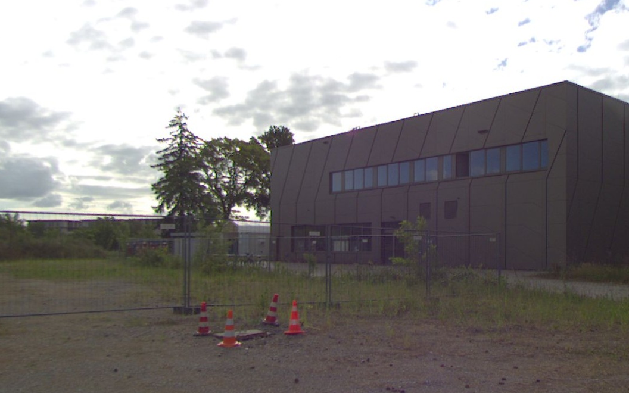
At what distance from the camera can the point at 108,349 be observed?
8378mm

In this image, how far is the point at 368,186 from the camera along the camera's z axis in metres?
43.6

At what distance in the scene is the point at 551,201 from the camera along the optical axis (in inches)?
1225

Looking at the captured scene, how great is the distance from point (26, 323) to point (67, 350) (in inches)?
132

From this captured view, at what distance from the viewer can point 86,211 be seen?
11788 millimetres

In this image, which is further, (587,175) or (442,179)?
(442,179)

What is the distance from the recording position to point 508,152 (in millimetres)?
34441

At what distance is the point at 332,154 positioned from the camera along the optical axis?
155ft

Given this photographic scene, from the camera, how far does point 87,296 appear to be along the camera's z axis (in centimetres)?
1635

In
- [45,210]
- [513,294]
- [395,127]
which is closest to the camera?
[45,210]

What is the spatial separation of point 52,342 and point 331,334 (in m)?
4.08

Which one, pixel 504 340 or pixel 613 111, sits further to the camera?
pixel 613 111

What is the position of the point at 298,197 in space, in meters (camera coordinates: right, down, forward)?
(-1.31, 0.08, 50.99)

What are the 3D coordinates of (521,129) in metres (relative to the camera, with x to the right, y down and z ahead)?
(11.79, -3.69, 33.05)

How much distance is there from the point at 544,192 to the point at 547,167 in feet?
4.33

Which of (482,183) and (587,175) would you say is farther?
(482,183)

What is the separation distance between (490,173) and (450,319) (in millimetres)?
24868

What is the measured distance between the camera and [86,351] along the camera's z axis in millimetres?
8228

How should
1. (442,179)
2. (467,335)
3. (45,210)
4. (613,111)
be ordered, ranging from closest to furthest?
1. (467,335)
2. (45,210)
3. (613,111)
4. (442,179)

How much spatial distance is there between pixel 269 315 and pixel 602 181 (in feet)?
93.0

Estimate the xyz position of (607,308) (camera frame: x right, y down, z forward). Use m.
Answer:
(6.45, 2.35, 12.35)

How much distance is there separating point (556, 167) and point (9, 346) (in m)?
28.6

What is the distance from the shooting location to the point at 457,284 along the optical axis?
59.0ft
